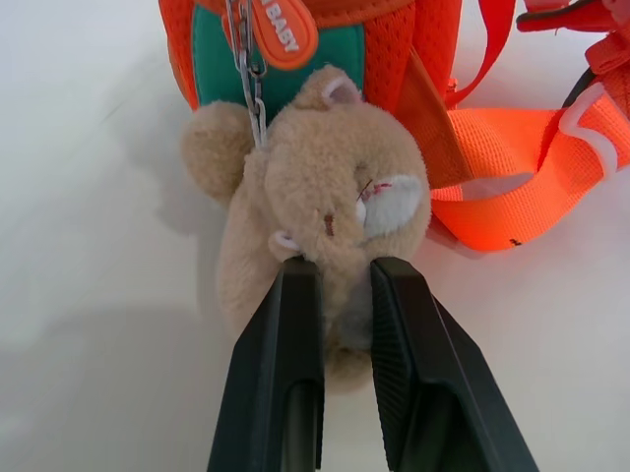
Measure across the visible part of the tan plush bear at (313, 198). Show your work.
True size ≈ 6.2 cm
Opposite edges: (289, 105), (353, 350)
Size in pixels = sqrt((353 - 289)^2 + (350 - 105)^2) = 253 px
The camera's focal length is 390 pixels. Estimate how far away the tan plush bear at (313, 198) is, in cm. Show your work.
Distance from the camera = focal length * true size / size in pixels = 390 * 6.2 / 253 = 9.6 cm
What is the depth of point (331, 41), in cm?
10.1
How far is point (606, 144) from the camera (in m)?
0.14
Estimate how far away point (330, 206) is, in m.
0.09
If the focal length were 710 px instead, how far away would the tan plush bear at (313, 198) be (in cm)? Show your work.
Distance from the camera = focal length * true size / size in pixels = 710 * 6.2 / 253 = 17.4 cm
